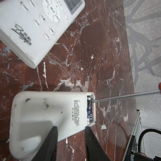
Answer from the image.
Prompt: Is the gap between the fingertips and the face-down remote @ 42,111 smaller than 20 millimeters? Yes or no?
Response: No

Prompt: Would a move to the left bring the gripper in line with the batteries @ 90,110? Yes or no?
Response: No

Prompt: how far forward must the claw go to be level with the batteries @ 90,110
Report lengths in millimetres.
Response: 50

